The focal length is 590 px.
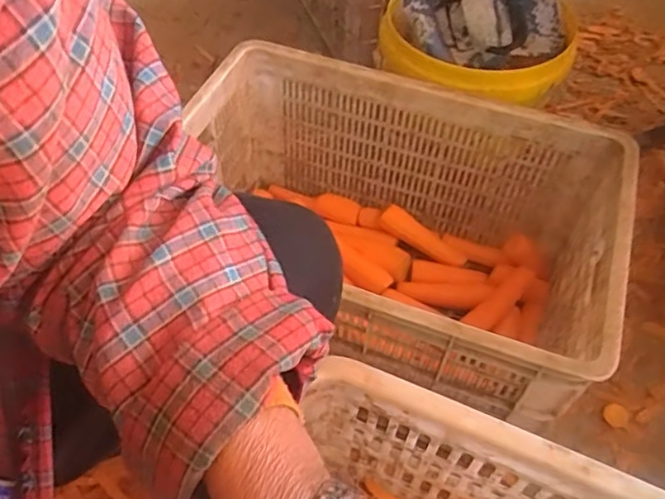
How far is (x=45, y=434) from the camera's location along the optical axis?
13.14 inches

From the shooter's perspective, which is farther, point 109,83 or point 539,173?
point 539,173

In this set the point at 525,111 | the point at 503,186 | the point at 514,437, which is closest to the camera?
the point at 514,437

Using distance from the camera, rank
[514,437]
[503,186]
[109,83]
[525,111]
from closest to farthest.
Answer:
[109,83]
[514,437]
[525,111]
[503,186]

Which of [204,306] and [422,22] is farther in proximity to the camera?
[422,22]

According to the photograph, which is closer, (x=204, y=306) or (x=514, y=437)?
(x=204, y=306)

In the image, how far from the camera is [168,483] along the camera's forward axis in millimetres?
220

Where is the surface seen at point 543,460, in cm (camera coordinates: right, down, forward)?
(14.7, 14.7, 41.3)

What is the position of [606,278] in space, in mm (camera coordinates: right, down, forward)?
(268, 28, 588)

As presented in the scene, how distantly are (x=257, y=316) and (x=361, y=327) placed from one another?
0.354 m

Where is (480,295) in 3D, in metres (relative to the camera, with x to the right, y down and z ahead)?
(0.204, 0.064, 0.823)

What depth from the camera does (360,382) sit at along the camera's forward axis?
448 millimetres

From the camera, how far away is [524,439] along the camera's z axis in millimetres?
419

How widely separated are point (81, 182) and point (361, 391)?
280 millimetres

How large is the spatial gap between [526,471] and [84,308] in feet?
1.080

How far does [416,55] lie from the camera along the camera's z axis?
0.791 m

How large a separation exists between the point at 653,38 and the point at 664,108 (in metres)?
0.161

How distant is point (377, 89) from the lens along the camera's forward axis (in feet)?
2.461

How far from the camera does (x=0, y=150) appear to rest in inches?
7.44

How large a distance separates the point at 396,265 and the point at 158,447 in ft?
2.055

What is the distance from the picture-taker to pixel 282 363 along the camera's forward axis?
0.239 meters

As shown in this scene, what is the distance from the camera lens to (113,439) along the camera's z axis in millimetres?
381

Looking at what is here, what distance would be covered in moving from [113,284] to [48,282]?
0.040m
